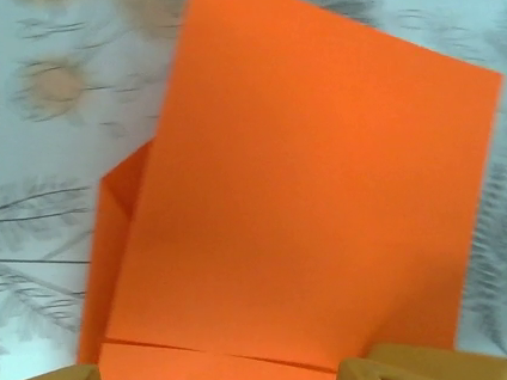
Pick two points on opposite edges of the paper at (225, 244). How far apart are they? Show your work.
Real size: about 11.2 cm
Edge pixels: (97, 222), (462, 287)
Apparent size = sqrt((462 - 97)^2 + (287 - 222)^2) = 371 px
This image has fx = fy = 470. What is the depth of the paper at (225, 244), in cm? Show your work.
Depth = focal length * real size / apparent size = 470 * 11.2 / 371 = 14.2 cm
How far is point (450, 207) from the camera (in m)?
0.138
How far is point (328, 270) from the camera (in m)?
0.132
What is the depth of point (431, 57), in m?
0.135
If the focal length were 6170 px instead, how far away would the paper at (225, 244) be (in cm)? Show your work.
Depth = focal length * real size / apparent size = 6170 * 11.2 / 371 = 186.3 cm
